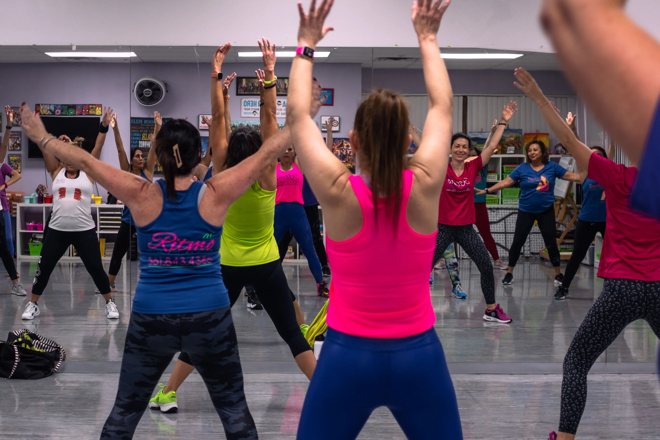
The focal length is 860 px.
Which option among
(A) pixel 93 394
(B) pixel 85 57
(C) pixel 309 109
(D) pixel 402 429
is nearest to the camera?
(C) pixel 309 109

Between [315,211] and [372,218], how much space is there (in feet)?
20.9

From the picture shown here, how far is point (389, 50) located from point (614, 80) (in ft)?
21.2

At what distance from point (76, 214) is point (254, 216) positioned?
115 inches

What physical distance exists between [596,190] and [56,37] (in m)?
5.05

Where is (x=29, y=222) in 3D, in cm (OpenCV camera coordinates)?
(-315, 3, 885)

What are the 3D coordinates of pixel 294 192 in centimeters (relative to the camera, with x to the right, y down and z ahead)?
(-31, -24, 743)

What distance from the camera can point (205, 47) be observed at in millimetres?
6968

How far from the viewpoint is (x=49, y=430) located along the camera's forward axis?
4771 millimetres

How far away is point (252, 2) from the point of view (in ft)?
23.1

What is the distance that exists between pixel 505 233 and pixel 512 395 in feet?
11.5

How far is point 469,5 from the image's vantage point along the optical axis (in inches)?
284

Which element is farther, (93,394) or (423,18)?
(93,394)

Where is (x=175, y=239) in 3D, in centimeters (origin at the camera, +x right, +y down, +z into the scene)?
(-64, 8, 353)

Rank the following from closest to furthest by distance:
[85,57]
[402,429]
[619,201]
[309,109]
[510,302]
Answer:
1. [309,109]
2. [402,429]
3. [619,201]
4. [85,57]
5. [510,302]

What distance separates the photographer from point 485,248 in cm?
809

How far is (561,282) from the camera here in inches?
360

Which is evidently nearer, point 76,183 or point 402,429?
point 402,429

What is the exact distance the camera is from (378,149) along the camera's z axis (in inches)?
105

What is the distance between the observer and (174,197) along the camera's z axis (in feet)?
11.7

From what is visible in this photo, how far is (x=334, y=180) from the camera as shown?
2.58 meters

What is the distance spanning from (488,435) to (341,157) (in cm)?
297

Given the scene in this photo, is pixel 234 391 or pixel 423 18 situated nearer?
pixel 423 18
